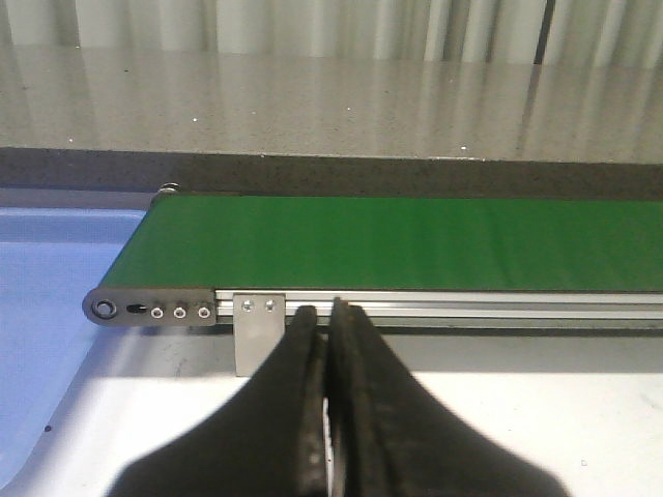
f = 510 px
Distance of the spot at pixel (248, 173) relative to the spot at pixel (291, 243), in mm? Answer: around 143 mm
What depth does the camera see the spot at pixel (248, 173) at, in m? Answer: around 0.498 m
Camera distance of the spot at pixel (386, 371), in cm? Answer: around 8.7 cm
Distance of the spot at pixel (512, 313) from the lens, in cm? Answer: around 34.1 cm
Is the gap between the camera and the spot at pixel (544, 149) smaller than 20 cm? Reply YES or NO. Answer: NO
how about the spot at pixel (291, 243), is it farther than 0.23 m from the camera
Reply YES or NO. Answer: YES
